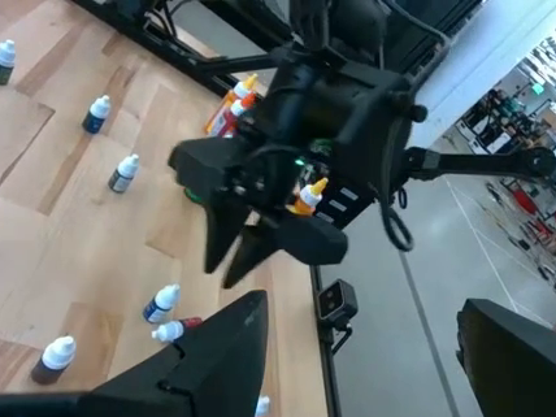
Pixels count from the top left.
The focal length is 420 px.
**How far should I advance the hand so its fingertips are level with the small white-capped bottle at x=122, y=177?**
33.2 cm

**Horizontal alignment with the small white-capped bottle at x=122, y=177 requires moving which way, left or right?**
left

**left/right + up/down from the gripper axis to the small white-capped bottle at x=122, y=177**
left: 22.5 cm / down: 3.3 cm

